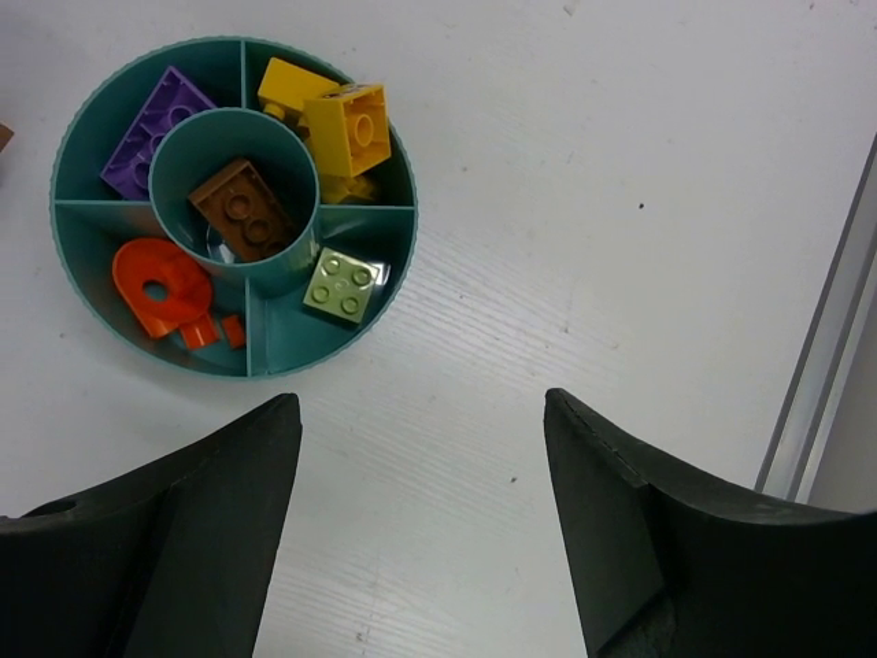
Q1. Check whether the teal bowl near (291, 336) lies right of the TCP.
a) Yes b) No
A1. b

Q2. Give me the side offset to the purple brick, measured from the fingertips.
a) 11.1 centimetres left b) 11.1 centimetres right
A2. a

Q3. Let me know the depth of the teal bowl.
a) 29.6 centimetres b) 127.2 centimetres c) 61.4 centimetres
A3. a

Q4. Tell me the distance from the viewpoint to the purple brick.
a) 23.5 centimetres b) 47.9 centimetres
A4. a

